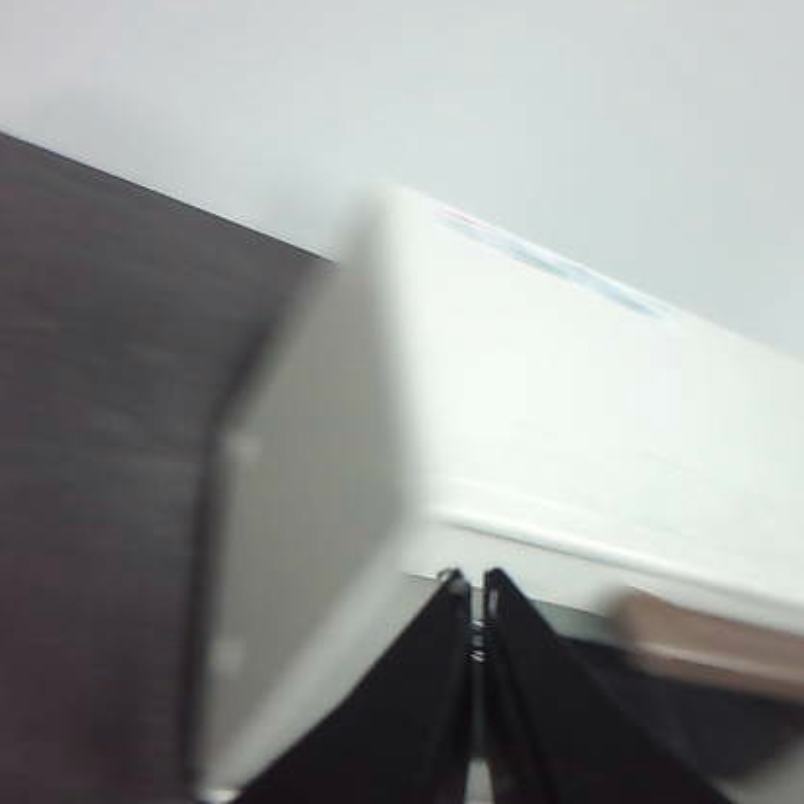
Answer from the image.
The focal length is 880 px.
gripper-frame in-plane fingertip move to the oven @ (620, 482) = Right 49 millimetres / down 69 millimetres.
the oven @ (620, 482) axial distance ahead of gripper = 173 millimetres.
